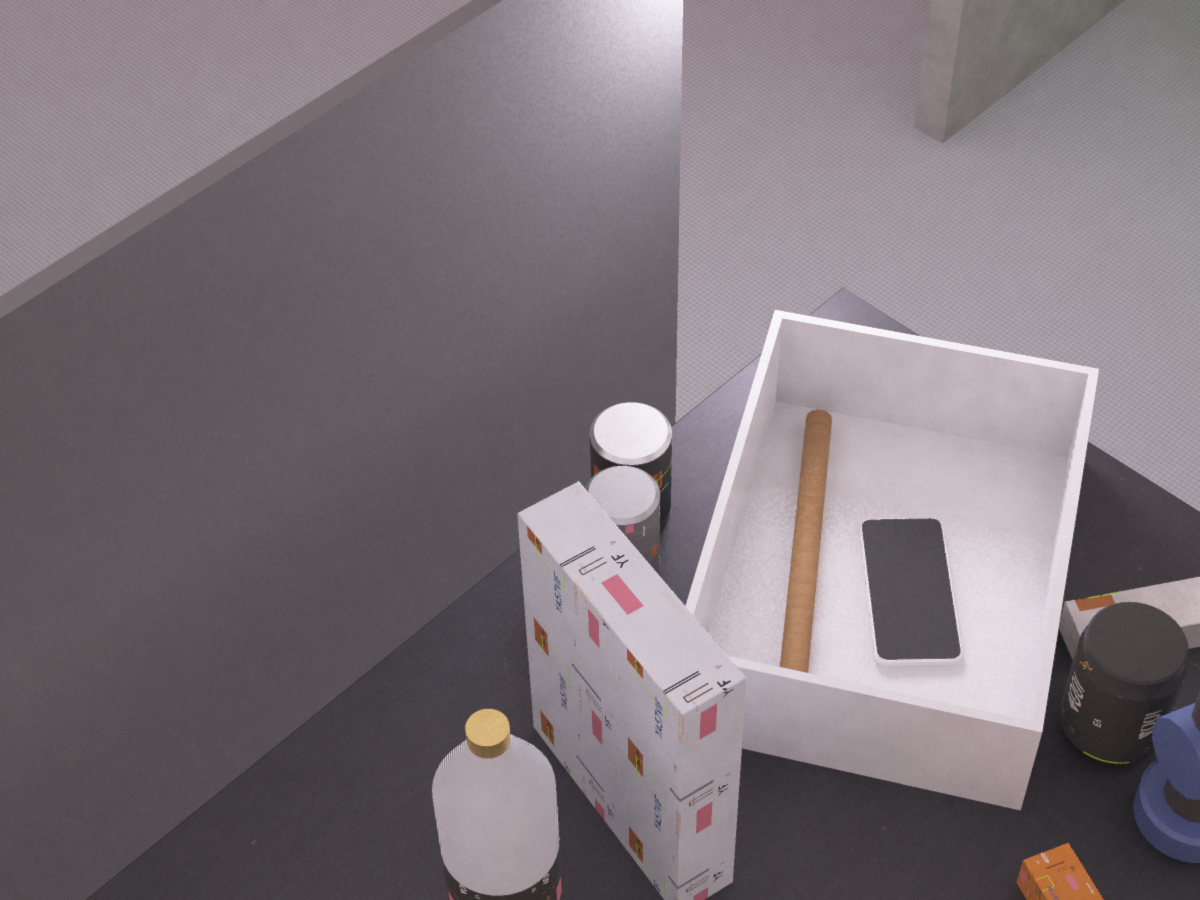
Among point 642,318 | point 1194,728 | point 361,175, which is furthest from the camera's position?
point 642,318

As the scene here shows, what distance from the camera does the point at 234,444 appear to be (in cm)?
187.4

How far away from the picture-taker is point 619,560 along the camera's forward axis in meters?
1.492

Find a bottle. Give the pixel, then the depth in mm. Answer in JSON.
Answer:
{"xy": [497, 816], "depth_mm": 1408}

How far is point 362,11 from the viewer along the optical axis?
3599 mm

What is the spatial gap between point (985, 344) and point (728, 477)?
4.519 ft

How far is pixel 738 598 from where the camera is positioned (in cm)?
183.0

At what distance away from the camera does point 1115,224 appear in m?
3.216

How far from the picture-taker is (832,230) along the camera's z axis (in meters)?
3.218

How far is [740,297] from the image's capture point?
10.254 ft

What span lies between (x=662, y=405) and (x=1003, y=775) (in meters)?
0.903

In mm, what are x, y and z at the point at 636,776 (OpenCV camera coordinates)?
(28, 250, 1558)

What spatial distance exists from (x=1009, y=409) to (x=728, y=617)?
0.339m

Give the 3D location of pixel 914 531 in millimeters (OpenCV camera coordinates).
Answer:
(289, 75, 1866)

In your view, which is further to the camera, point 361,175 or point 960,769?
point 361,175

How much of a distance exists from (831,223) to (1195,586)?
60.17 inches

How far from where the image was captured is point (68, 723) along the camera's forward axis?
1.916m
